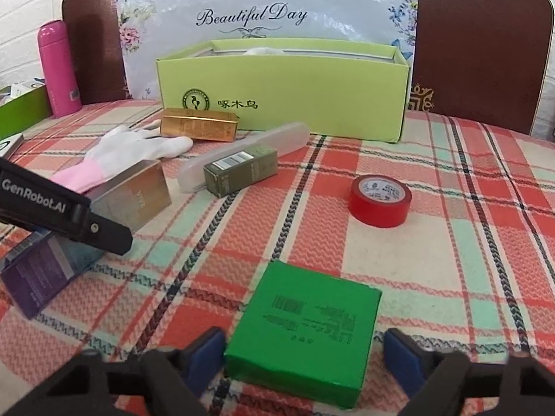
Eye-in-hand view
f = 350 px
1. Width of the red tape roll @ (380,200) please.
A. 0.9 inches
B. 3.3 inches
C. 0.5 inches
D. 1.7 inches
D
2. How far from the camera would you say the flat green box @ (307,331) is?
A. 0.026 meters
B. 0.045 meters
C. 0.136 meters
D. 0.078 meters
C
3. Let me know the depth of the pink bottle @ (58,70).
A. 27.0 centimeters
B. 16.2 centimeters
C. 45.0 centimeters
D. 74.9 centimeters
C
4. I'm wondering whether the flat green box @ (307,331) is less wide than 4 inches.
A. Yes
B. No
A
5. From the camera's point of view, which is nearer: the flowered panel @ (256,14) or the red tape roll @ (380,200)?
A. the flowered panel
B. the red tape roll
B
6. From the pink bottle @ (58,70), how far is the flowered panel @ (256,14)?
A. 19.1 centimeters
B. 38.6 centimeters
B
